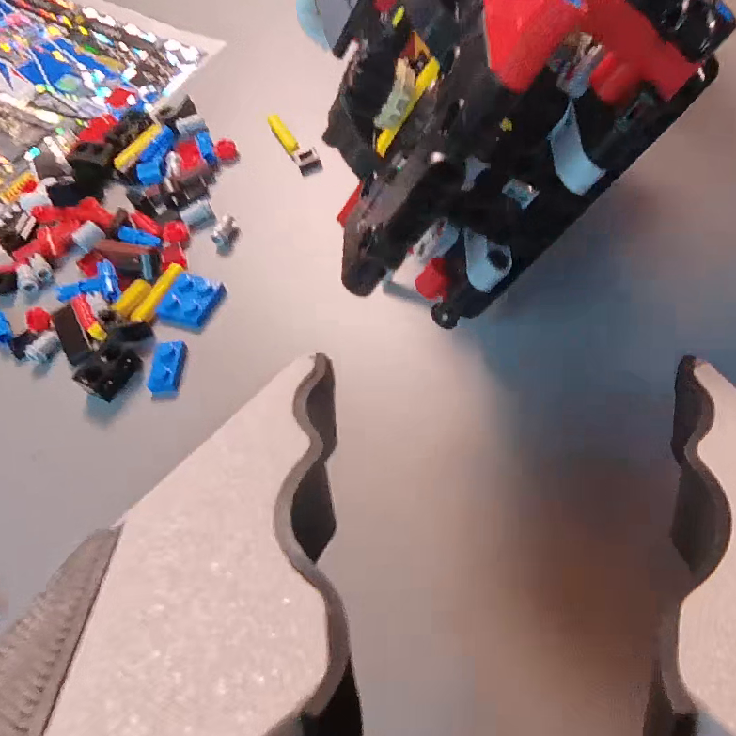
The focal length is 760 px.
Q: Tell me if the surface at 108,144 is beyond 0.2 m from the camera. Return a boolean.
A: True
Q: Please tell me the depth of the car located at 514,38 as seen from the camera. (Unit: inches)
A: I'd estimate 4.6 in.
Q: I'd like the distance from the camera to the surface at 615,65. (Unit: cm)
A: 13.3 cm.
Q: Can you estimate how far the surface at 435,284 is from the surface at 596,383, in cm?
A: Looks like 4.9 cm.
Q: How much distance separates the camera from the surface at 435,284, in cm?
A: It's about 19.1 cm away.
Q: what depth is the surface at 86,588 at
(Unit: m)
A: About 0.088 m.
